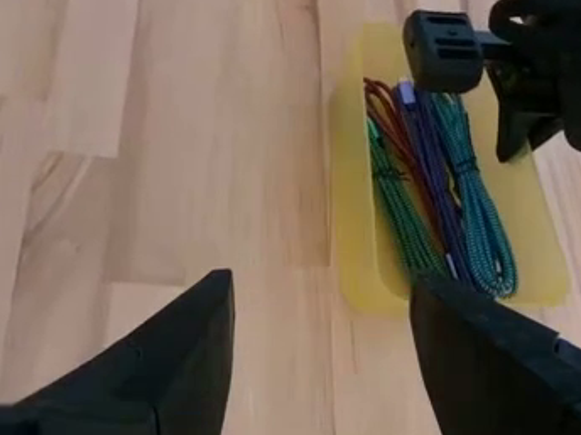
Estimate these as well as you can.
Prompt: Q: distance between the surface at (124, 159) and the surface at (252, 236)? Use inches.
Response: 4

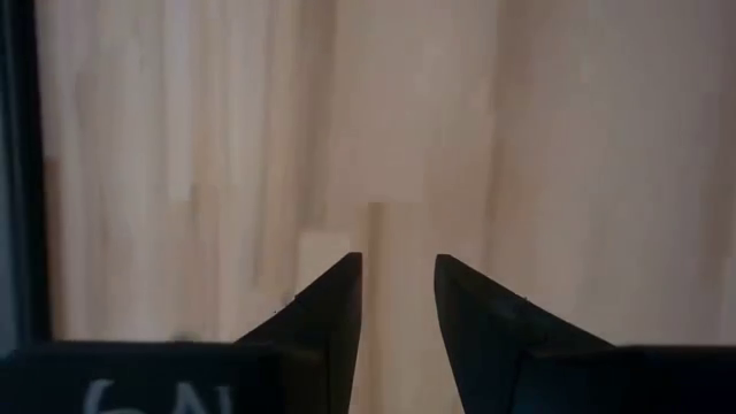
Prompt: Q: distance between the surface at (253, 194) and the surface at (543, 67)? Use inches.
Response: 9

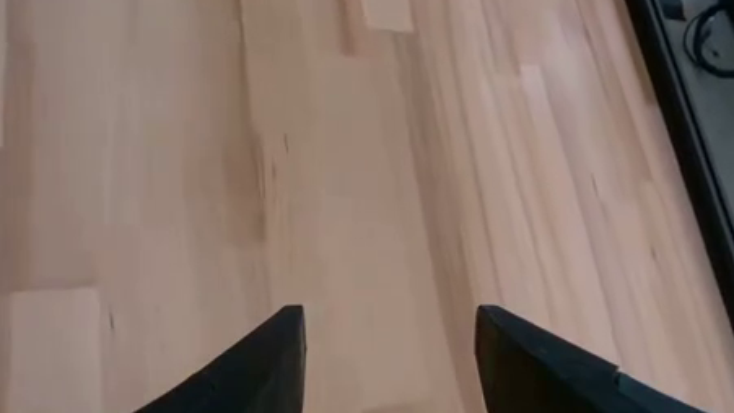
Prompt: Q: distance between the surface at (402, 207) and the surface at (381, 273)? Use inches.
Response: 2

